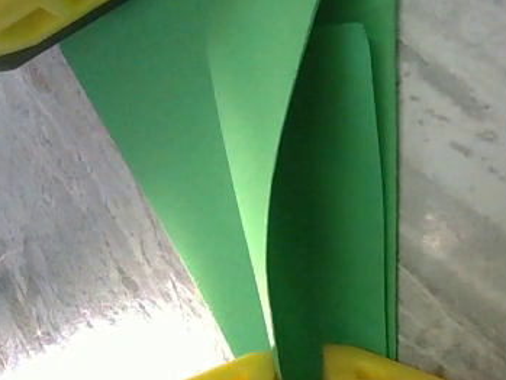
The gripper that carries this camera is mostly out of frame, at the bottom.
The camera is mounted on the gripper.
- How far laterally do the gripper fingers have to travel to be aligned with the green paper at [255, 179]? (Unit: inches)
- 0.3 in left.
- From the fingertips, how far forward (along the gripper axis) is the green paper at [255, 179]? (Unit: inches)
- 0.7 in.
